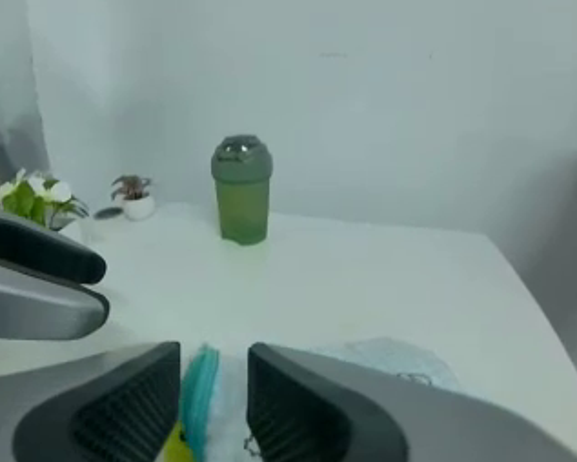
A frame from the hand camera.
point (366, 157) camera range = 0.522m.
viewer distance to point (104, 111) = 0.584m.
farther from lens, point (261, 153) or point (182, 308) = Point (261, 153).
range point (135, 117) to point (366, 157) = 0.546m.
